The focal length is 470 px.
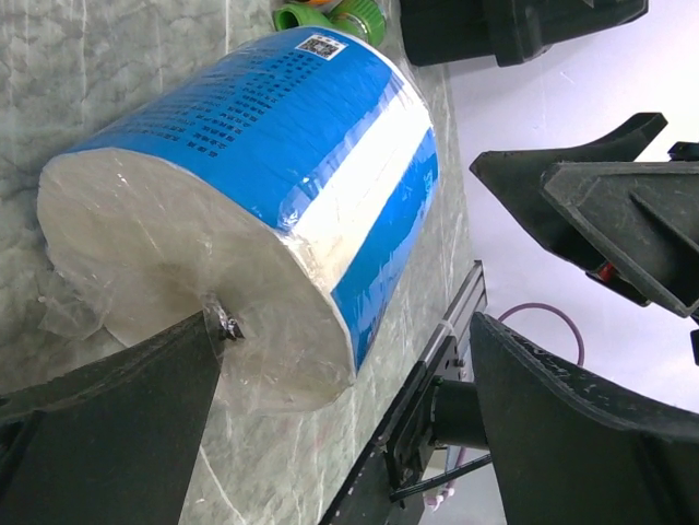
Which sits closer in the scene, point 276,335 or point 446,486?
point 276,335

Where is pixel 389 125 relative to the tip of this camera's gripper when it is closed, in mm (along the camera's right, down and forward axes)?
(15, -65, 10)

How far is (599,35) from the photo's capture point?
0.538 meters

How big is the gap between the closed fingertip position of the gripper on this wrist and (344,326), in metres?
0.022

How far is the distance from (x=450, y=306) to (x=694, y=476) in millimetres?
543

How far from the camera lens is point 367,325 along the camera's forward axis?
0.140 metres

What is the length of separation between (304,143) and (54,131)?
0.323 ft

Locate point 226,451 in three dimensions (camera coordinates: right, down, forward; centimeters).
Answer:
(-6.1, 9.4, 23.5)

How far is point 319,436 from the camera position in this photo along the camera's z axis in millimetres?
307

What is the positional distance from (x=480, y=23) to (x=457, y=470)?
38.2 cm

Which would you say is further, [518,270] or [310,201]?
[518,270]

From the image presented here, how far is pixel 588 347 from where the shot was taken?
0.686m

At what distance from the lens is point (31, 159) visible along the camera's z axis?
16.0 cm

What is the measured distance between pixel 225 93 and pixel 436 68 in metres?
0.472

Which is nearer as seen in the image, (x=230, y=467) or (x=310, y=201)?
(x=310, y=201)

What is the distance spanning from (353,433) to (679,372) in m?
0.546

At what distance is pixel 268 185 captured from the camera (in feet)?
0.385

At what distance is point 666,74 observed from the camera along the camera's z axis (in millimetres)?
525

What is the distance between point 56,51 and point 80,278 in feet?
0.265

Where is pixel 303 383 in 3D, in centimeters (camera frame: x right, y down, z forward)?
(-1.4, 3.7, 14.5)

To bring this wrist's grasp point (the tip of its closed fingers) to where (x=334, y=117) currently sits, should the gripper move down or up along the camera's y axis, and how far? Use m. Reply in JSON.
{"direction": "up", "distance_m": 0.062}

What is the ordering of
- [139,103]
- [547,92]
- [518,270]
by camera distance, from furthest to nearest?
[518,270]
[547,92]
[139,103]

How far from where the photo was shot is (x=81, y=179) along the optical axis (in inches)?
4.97

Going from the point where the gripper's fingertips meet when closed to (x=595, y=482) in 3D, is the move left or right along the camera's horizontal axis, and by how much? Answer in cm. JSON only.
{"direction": "right", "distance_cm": 3.7}

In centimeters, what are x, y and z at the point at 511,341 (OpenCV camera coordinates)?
(3.9, 1.9, 11.2)

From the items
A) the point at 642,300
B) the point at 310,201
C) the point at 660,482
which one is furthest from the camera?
the point at 642,300

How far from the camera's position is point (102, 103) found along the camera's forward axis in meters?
0.183
